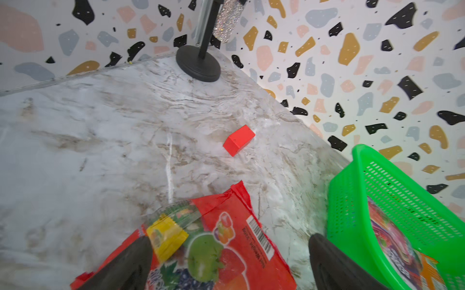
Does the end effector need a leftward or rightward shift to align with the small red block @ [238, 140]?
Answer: Right, no doubt.
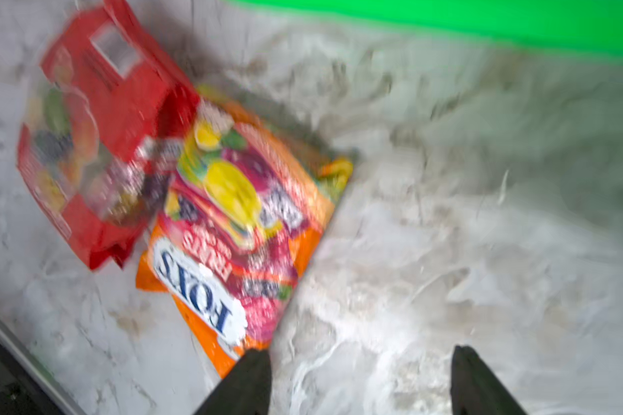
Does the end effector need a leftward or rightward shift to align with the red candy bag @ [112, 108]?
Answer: Left, no doubt.
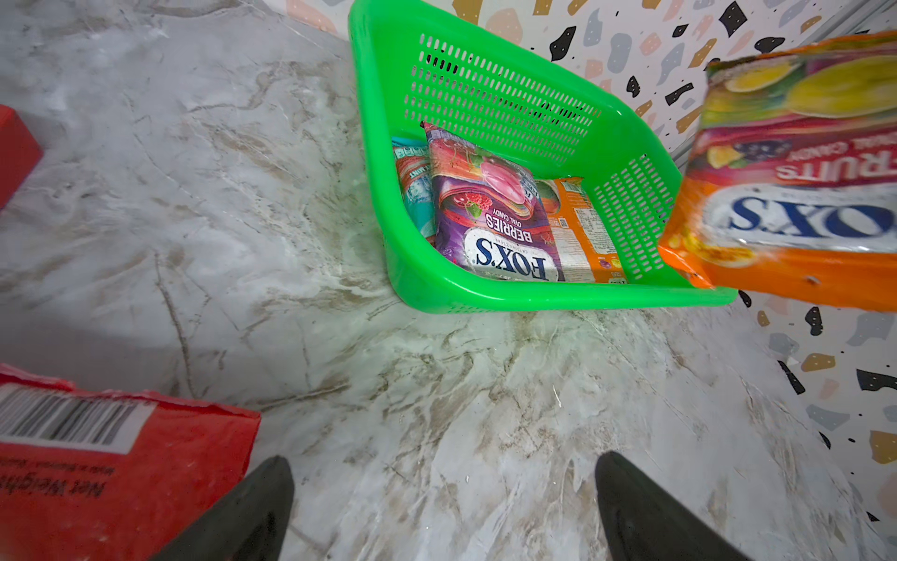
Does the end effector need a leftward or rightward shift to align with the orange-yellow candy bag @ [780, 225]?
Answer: Right, no doubt.
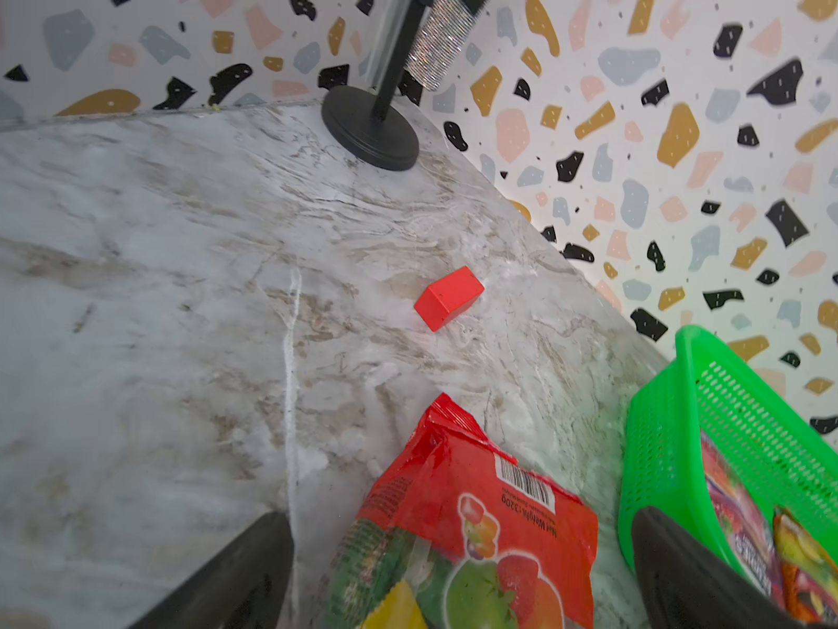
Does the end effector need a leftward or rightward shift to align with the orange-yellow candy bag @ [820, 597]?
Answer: Right, no doubt.
